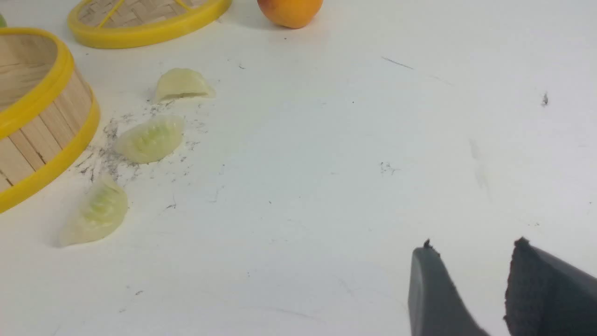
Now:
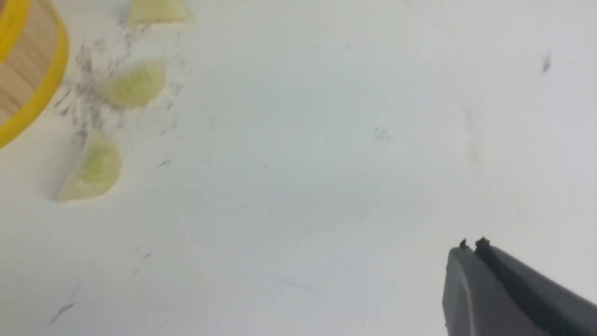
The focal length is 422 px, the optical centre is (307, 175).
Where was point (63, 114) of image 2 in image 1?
[83, 172]
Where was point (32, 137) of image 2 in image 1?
[50, 191]
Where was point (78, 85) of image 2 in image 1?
[101, 148]
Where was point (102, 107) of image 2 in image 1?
[120, 164]
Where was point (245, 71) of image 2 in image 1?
[258, 128]
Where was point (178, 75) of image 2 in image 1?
[195, 135]
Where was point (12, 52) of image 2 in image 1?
[43, 109]
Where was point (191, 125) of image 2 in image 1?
[202, 173]
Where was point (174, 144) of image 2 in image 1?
[184, 190]
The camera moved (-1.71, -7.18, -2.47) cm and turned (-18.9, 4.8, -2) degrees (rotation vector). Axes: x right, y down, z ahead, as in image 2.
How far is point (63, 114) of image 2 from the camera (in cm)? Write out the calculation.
In image 1: (83, 172)
Lens distortion: small
With the camera's turn undone = (83, 172) rotated by (18.9, -4.8, 2) degrees = (21, 13)
Disparity in y = 13 - 114 = -101 px
Pixels from centre = 13 - 175 = -162 px
Depth = (focal length * move down - pixels from centre * move ahead) / disparity = (422 * (-7.18) - (-162) * (-2.47)) / (-101) = (-3029.96 - 400.14) / (-101) = -3430.1 / (-101) = 34.0 cm
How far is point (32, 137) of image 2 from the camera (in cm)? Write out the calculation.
In image 1: (50, 191)
Lens distortion: small
With the camera's turn undone = (50, 191) rotated by (18.9, -4.8, 2) degrees = (-14, 34)
Disparity in y = 34 - 137 = -103 px
Pixels from centre = 34 - 175 = -141 px
Depth = (focal length * move down - pixels from centre * move ahead) / disparity = (422 * (-7.18) - (-141) * (-2.47)) / (-103) = (-3029.96 - 348.27) / (-103) = -3378.23 / (-103) = 32.8 cm
